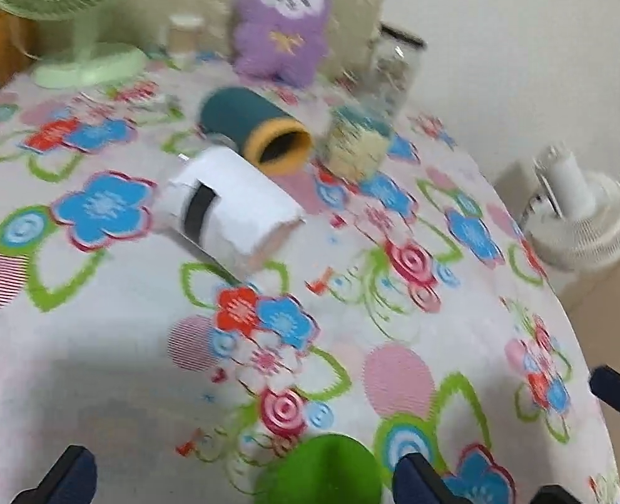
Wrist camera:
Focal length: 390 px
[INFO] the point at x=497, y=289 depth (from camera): 0.359 m
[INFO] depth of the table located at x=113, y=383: 0.182 m
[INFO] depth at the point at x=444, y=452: 0.216 m
